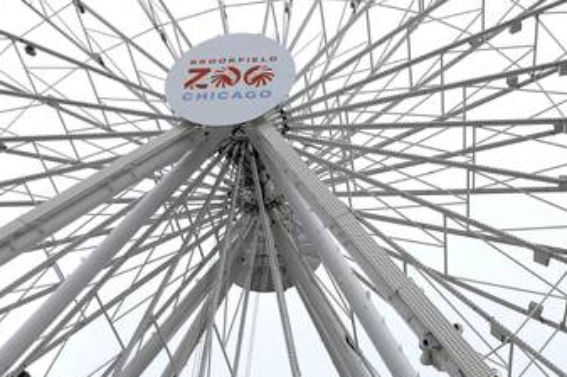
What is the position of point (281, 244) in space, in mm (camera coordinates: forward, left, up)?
(15310, 21, -854)

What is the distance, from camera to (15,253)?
40.6 ft

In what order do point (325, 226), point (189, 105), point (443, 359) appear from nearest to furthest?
point (443, 359), point (325, 226), point (189, 105)

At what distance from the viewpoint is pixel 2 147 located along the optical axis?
14866mm

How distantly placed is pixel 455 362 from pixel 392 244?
4187 mm

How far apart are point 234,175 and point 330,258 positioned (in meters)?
3.46

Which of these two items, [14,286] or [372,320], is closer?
[372,320]

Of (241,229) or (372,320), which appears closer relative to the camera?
(372,320)

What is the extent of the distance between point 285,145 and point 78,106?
3.18 metres

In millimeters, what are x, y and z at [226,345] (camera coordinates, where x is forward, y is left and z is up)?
(14945, 837, -2320)

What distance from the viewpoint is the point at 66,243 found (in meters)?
14.9

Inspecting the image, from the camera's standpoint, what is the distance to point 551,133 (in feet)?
45.0

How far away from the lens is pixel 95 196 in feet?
42.6

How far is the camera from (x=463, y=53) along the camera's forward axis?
577 inches

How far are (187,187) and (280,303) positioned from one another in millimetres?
2233

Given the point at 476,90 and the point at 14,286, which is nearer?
the point at 14,286

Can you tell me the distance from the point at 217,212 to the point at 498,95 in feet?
15.3

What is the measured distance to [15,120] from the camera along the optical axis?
18421 millimetres

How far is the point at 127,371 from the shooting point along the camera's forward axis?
14.2m

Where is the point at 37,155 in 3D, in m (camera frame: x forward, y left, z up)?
(15.05, 3.57, 0.48)

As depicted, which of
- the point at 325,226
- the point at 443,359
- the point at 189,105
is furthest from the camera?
the point at 189,105

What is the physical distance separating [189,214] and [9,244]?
416cm

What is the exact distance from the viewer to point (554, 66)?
1329cm
